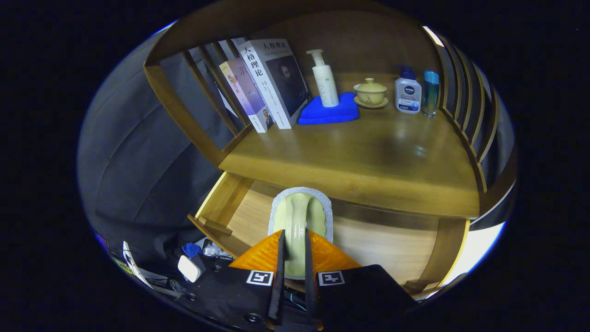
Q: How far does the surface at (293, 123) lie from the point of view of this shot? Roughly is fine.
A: The distance between the lens and the surface at (293, 123) is 337mm.
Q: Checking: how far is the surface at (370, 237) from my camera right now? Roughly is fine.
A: The distance between the lens and the surface at (370, 237) is 237mm.
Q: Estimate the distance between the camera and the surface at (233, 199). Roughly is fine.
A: The z-distance from the camera to the surface at (233, 199) is 353mm.
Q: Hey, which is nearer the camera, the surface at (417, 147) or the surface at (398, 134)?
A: The nearer to the camera, of the surface at (417, 147) and the surface at (398, 134), is the surface at (417, 147).
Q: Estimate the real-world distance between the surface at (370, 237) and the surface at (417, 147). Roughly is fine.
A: The Euclidean distance from the surface at (370, 237) to the surface at (417, 147) measures 204mm.
